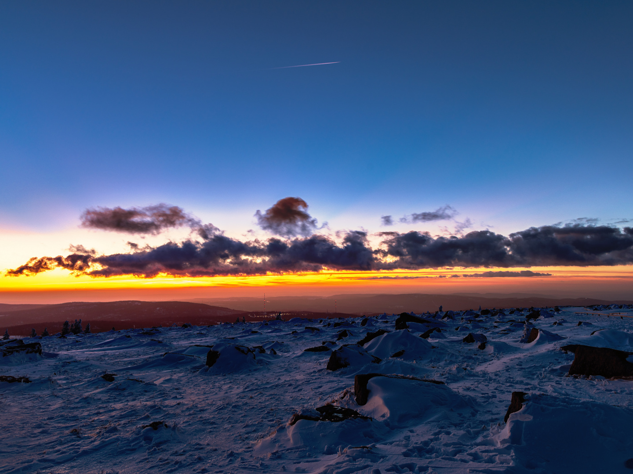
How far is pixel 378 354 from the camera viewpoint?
792 inches

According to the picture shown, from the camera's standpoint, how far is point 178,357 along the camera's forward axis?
20840 millimetres

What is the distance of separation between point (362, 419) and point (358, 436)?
0.68 meters

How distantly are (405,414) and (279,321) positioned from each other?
44.2m

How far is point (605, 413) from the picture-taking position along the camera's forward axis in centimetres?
719

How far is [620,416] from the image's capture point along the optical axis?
711 cm

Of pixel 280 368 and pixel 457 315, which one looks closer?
pixel 280 368

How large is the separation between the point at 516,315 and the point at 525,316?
4.77 metres

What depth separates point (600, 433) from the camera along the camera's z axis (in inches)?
268

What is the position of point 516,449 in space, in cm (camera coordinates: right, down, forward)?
(439, 470, 662)

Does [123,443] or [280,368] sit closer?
[123,443]

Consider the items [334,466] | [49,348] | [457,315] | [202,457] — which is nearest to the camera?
[334,466]

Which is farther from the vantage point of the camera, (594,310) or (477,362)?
(594,310)

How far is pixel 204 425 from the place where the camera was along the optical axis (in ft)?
33.7

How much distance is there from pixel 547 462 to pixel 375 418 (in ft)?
14.4

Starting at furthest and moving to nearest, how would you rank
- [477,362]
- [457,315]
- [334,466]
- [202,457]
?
[457,315] > [477,362] > [202,457] > [334,466]

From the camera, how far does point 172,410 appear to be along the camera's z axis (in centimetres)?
1187

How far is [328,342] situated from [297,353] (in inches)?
118

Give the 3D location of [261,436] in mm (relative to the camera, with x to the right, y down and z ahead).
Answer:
(-1549, 5836, 9146)

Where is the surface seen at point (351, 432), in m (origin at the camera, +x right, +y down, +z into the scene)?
(0.96, 5.28, 8.28)

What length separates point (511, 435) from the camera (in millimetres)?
7045

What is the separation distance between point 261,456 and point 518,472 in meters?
5.65

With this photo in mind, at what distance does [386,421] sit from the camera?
9069 mm
